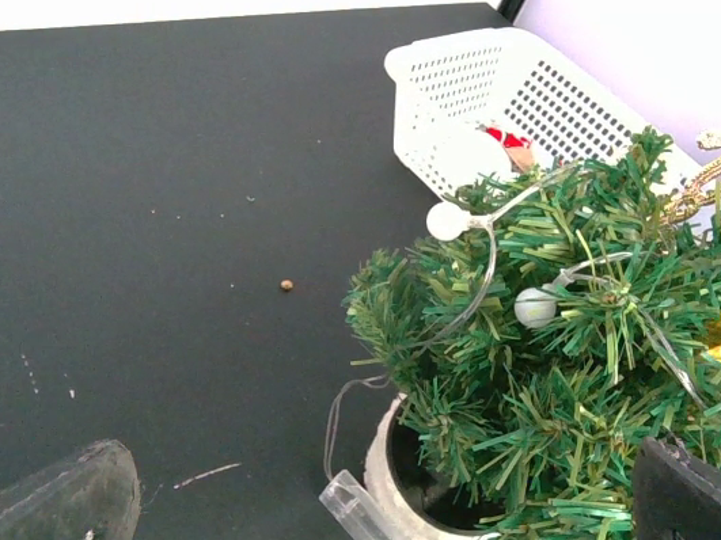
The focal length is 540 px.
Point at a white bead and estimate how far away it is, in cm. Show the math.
Pixel: (535, 308)
Edges: (529, 327), (542, 289)
Size in pixels = √((542 - 529)² + (327 - 289)²) = 40 px
Actual size ≈ 1.5 cm
Distance from the camera = focal length × actual size / size in pixels = 540 × 1.5 / 40 = 20.2 cm
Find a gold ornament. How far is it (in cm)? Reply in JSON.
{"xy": [686, 204], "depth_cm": 21.3}
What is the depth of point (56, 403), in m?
0.34
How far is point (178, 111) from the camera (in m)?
0.53
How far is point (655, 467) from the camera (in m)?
0.09
